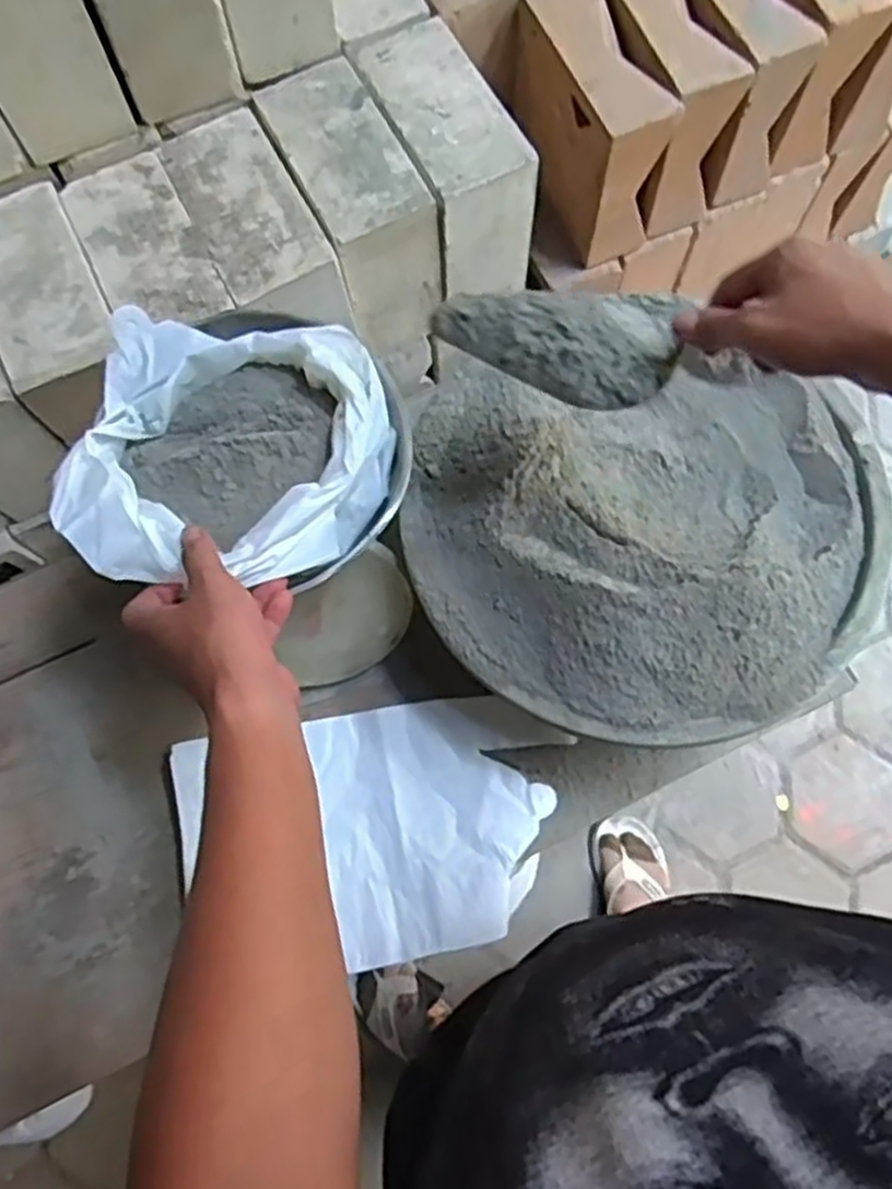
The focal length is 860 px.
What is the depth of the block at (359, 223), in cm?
87.8
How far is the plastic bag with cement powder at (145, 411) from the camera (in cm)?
63.6
